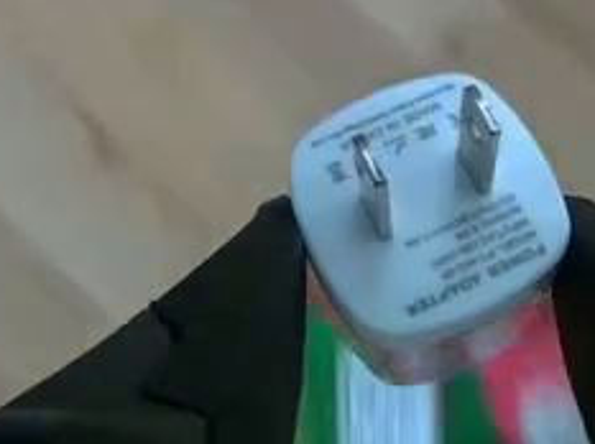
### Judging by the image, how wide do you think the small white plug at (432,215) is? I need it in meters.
around 0.030 meters

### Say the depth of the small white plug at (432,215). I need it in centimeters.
around 9.7 centimeters

